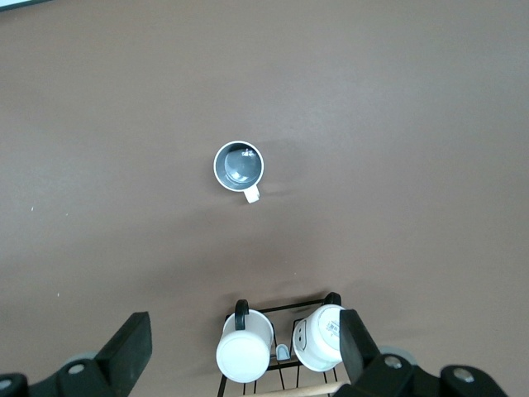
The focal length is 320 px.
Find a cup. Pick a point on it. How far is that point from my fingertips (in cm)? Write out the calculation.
Where the fingertips would meet: pixel (245, 316), depth: about 16.4 cm
Cup: pixel (237, 165), depth: about 60.2 cm
Forward = object depth - fingertip depth = 60.2 - 16.4 = 43.8 cm
Right of the fingertips: about -4.4 cm
Down from the fingertips: about -12.5 cm
Straight-line distance = sqrt(forward^2 + right^2 + down^2) = sqrt(43.8^2 + (-4.4)^2 + (-12.5)^2) = 45.8 cm
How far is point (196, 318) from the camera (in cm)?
66.8
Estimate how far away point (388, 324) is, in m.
0.66
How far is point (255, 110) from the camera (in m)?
0.60
